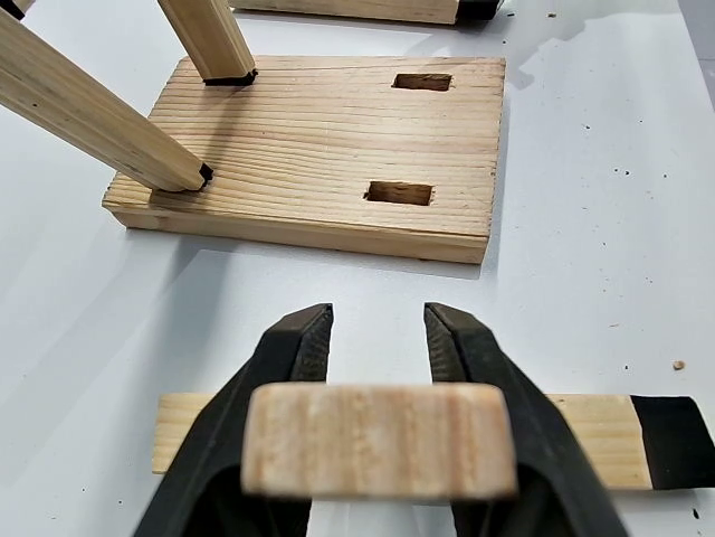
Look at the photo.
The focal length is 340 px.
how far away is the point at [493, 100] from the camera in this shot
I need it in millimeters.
183 millimeters

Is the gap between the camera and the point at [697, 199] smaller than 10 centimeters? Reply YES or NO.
NO

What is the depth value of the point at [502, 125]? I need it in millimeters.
201 millimeters

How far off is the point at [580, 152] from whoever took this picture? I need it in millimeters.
189 millimeters

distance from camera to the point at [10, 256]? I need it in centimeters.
19.1 centimeters

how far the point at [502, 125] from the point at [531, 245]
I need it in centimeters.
8.1 centimeters

